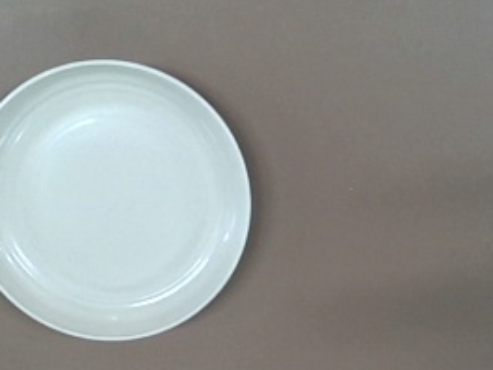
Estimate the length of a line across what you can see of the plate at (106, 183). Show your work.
True span ≈ 19.9 cm
Edge pixels: (106, 60), (106, 339)
Span in pixels = 339 − 60 = 279 px
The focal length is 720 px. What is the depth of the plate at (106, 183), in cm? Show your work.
Distance = focal length × true span ÷ span in pixels = 720 × 19.9 ÷ 279 = 51.4 cm
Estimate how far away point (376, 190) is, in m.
0.522
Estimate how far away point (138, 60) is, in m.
0.499
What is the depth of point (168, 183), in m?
0.516
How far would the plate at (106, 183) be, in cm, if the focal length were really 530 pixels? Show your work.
Distance = focal length × true span ÷ span in pixels = 530 × 19.9 ÷ 279 = 37.8 cm
